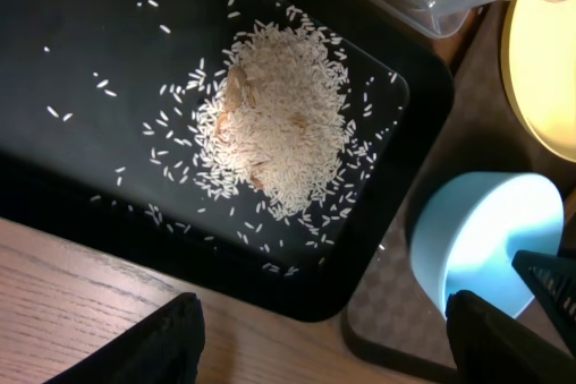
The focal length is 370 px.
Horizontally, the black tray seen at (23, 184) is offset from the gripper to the left.
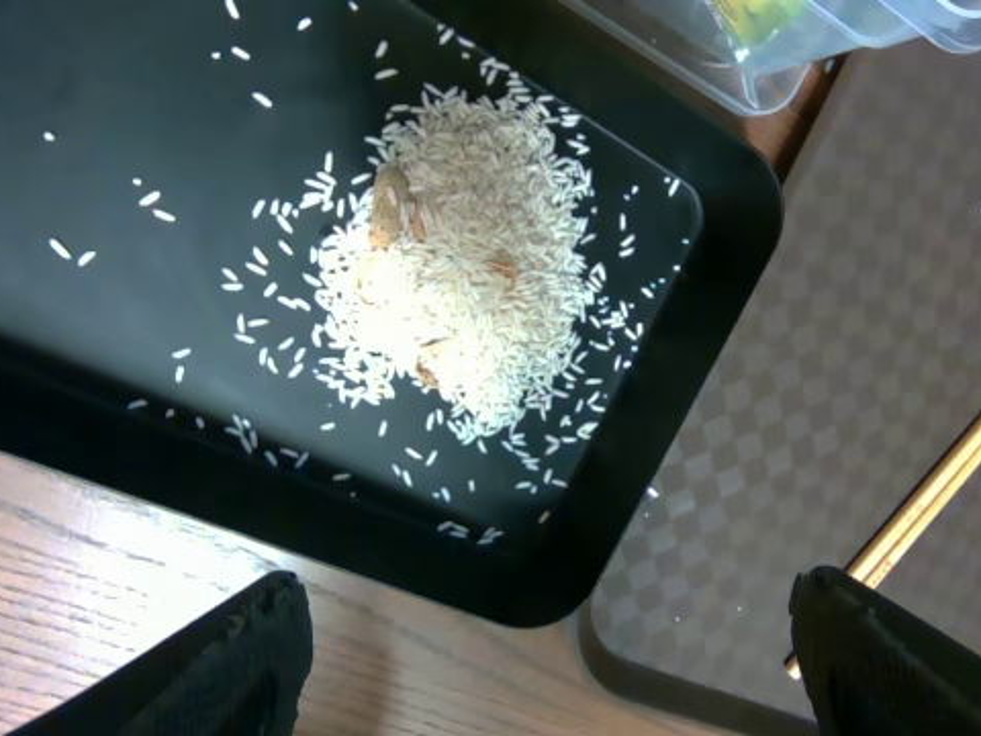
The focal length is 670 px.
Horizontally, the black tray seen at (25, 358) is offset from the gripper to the left.
